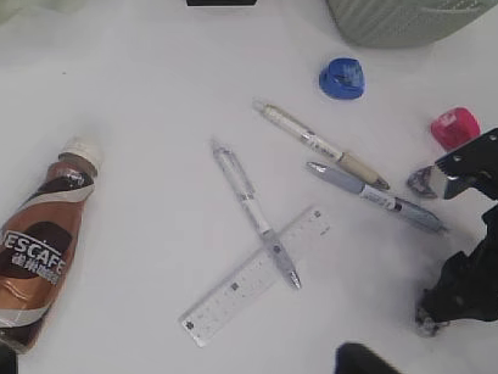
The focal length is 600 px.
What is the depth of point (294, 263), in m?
0.51
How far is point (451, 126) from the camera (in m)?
0.58
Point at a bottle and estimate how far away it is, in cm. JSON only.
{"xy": [16, 283], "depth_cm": 39.6}
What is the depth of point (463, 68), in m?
0.63
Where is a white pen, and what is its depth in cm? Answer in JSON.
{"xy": [270, 112], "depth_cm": 54.8}
